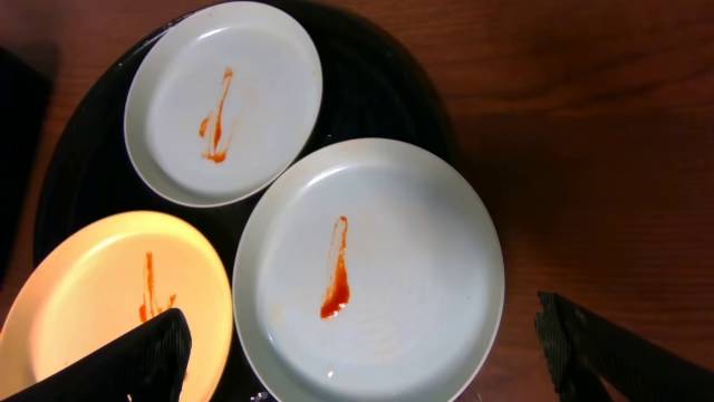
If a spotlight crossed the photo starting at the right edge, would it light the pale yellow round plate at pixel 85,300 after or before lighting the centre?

After

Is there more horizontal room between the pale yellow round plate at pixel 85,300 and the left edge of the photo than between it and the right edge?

No

